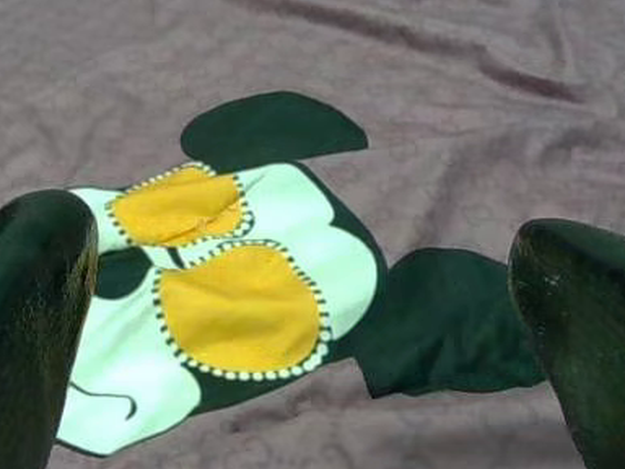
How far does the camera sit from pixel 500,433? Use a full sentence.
The estimated depth of pixel 500,433 from the camera is 0.236 metres.

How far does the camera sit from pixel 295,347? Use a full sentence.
The estimated depth of pixel 295,347 from the camera is 0.276 metres.

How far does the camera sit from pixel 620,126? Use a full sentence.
The estimated depth of pixel 620,126 from the camera is 0.397 metres.

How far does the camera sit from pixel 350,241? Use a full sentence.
The estimated depth of pixel 350,241 from the camera is 0.320 metres.

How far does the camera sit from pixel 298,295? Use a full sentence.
The estimated depth of pixel 298,295 from the camera is 0.293 metres.

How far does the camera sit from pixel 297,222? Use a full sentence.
The estimated depth of pixel 297,222 from the camera is 0.331 metres.

